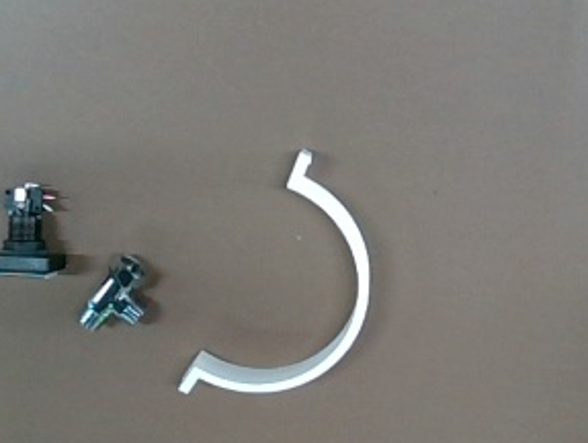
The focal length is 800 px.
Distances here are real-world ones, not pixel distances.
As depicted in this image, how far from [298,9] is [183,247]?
7.21 inches

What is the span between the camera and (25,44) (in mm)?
544

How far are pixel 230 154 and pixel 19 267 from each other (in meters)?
0.167

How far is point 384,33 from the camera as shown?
0.521m

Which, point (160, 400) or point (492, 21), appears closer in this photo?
point (492, 21)

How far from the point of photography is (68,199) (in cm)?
56.6

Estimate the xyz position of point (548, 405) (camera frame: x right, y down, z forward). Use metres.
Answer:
(0.183, 0.132, 0.570)

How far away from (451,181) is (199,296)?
0.642ft

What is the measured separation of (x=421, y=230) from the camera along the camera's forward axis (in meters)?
0.549

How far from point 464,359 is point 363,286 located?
0.092 metres

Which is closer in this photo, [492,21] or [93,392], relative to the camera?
[492,21]

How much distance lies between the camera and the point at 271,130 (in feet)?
1.779

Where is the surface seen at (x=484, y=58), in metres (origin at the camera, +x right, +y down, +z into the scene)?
(0.126, -0.108, 0.519)

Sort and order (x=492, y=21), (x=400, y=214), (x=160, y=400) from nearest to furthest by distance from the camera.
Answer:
(x=492, y=21) < (x=400, y=214) < (x=160, y=400)

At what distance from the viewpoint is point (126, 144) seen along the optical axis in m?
0.553

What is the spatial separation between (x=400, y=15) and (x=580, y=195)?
172 millimetres

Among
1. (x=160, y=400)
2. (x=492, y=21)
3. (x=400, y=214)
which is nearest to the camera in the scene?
(x=492, y=21)

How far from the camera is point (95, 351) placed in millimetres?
590

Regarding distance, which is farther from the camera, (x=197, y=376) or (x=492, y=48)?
(x=197, y=376)

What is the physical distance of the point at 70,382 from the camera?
59.8 centimetres

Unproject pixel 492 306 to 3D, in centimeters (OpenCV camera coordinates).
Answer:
(14.0, 5.9, 55.7)

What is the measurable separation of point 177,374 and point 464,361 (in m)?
0.209

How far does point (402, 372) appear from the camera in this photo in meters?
0.574
